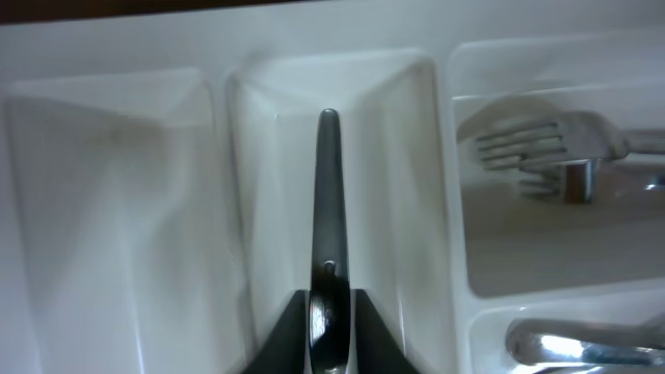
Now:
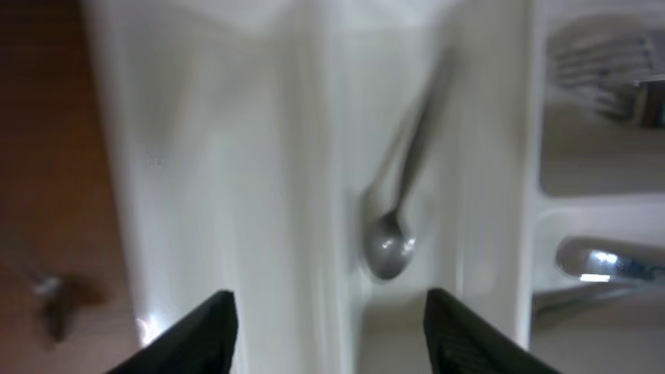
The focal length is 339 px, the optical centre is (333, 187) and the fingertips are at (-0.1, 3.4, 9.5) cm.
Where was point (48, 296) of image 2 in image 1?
out of view
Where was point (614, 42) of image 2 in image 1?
[530, 123]
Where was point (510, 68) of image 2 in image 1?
[427, 159]
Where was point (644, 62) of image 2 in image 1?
[559, 146]
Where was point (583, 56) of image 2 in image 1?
[504, 137]
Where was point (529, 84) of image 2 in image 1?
[446, 178]
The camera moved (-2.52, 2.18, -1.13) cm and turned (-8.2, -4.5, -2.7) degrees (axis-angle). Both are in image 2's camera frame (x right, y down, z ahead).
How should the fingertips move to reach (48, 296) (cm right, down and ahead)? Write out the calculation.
Match in image 1: out of view, so can't triangulate
Depth by eye ≈ 21.6 cm
Right of the camera ≈ -18.5 cm
Down from the camera ≈ 7.0 cm
Offset = (right, down, depth) − fingertips = (-18.5, 7.0, 21.6) − (-0.1, 3.4, 9.5) = (-18.4, 3.6, 12.1) cm
Between the fingers? no
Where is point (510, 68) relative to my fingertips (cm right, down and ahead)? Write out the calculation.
Match in image 1: (427, 159)
Lens distortion: small
Corrected for the turn = (427, 159) rotated by (8.2, 4.5, 2.7) degrees = (461, 113)
Shift in x = 461 − 510 = -49 px
Pixels from centre = 461 − 333 = 128 px
Depth = (focal length × move right − pixels from centre × move ahead) ÷ shift = (339 × (-2.52) − 128 × (-1.13)) ÷ (-49) = (-854.28 − (-144.64)) ÷ (-49) = -709.64 ÷ (-49) = 14.5 cm
Right of the camera ≈ 7.7 cm
Down from the camera ≈ -5.2 cm
Offset = (right, down, depth) − fingertips = (7.7, -5.2, 14.5) − (-0.1, 3.4, 9.5) = (7.8, -8.6, 5.0) cm
Between the fingers? no
